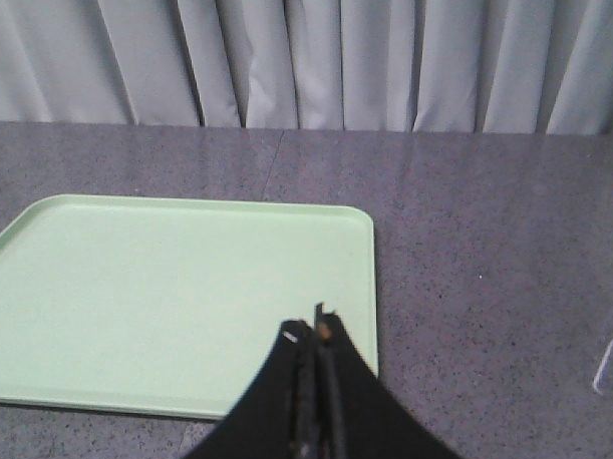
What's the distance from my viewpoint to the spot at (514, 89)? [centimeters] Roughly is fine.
Around 68 cm
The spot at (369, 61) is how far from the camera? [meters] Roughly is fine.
Around 0.68 m
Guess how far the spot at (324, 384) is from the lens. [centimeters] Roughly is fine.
Around 9 cm
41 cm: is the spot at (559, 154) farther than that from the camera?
Yes
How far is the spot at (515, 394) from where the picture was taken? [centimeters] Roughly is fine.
Around 35 cm
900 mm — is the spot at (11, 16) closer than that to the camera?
Yes
